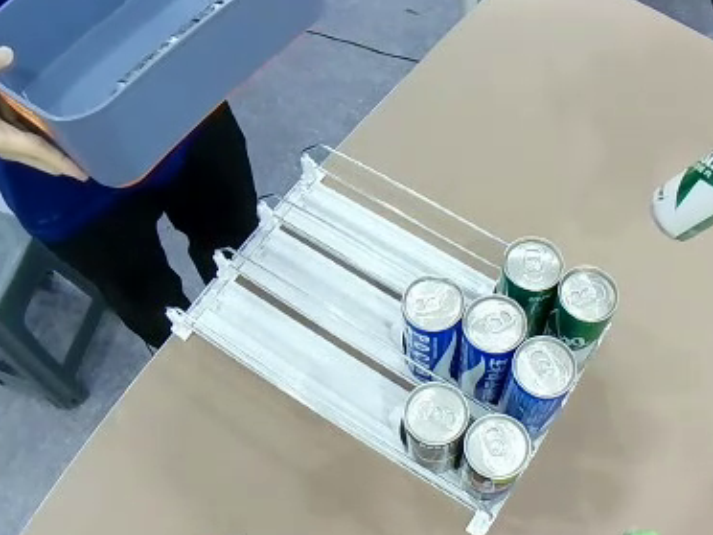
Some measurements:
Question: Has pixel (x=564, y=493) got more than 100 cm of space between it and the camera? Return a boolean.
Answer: False

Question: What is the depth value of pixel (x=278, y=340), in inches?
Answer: 27.4 in.

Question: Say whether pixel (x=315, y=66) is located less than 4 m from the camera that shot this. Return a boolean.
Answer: True

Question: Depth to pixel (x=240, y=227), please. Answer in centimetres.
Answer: Looks like 122.6 cm.

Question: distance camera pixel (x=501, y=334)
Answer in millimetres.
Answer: The camera is 532 mm from pixel (x=501, y=334).

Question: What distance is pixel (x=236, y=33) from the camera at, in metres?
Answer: The depth is 0.521 m.

